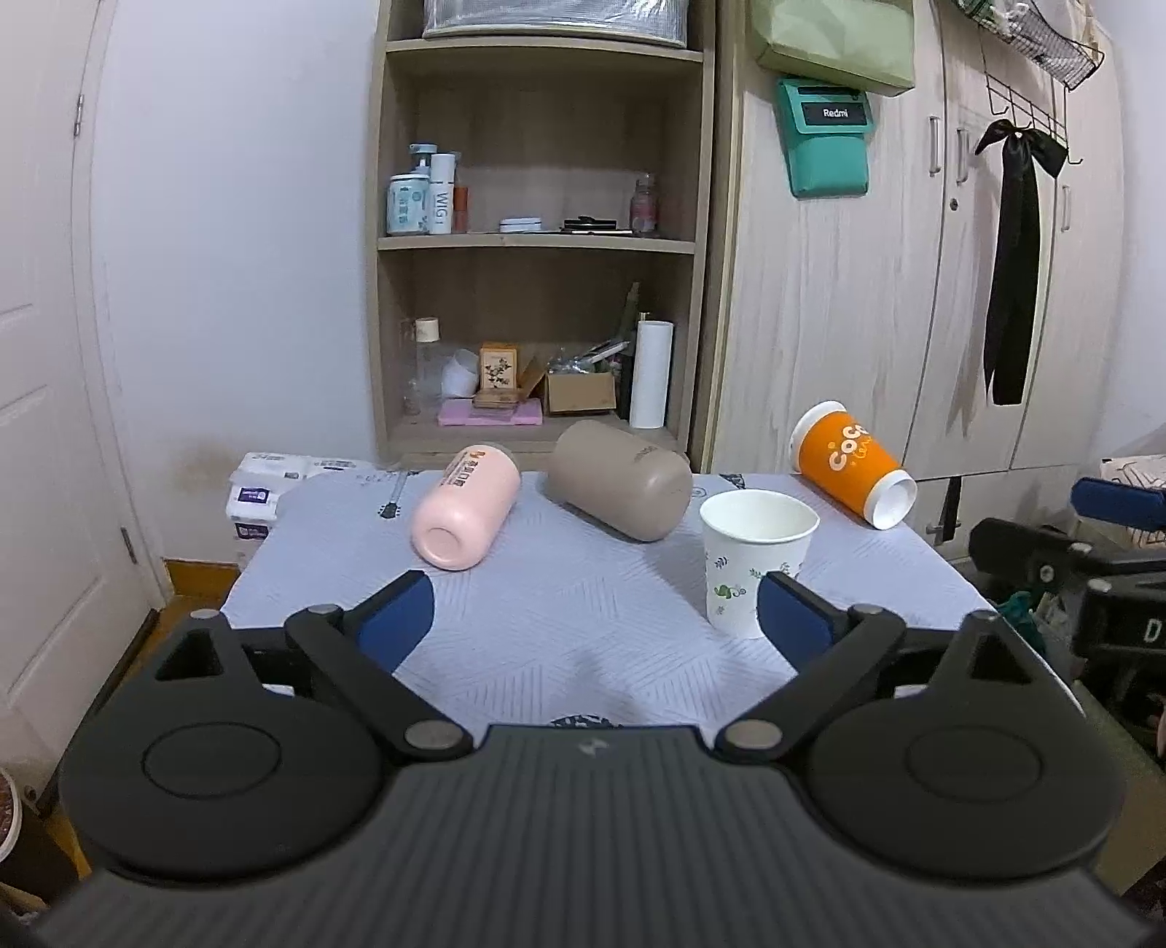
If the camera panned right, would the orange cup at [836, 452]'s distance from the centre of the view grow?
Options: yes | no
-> no
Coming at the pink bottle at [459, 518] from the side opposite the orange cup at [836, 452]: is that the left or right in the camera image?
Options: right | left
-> left
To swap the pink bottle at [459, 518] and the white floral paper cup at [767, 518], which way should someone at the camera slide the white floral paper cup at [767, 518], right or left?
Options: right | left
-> left
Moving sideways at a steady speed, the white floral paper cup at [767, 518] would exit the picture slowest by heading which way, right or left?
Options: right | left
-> left
